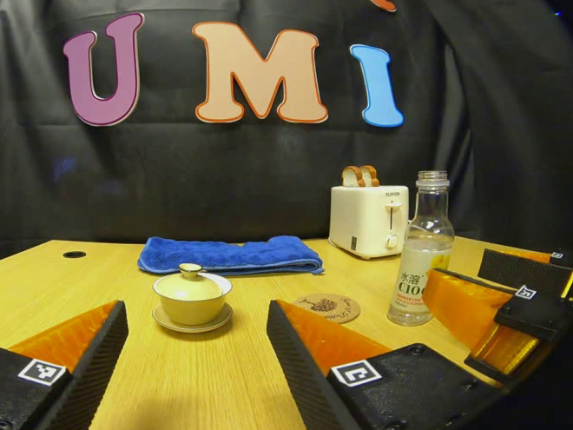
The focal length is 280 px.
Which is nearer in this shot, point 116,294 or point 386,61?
point 116,294

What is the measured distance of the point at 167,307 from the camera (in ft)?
0.849

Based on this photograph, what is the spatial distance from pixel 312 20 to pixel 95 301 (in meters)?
0.942

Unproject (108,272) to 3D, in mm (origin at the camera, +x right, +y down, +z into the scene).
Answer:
(-309, 129, 418)

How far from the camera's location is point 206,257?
0.456m

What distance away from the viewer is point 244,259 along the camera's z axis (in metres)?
0.463

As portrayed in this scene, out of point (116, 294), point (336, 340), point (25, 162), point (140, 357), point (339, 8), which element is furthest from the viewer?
point (339, 8)

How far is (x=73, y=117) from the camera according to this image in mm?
503

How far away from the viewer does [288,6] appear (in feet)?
2.033

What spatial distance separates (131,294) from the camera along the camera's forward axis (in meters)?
0.344

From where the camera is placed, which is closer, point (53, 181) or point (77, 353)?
point (77, 353)

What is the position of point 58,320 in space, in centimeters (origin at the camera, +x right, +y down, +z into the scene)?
(-24.6, 15.3, 22.1)

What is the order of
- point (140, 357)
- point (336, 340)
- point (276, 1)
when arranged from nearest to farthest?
1. point (336, 340)
2. point (140, 357)
3. point (276, 1)

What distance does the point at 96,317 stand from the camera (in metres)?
0.108

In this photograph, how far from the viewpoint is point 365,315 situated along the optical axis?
324 millimetres

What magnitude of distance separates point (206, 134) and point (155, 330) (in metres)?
0.513

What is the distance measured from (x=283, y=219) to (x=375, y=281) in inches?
13.37

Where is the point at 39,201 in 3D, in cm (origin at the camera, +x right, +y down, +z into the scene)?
(-63.2, -2.2, 51.2)

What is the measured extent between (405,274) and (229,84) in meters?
0.594

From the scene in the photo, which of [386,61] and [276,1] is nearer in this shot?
[276,1]

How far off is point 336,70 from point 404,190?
435mm

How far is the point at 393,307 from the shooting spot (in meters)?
0.299

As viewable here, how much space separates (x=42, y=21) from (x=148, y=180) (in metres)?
0.705
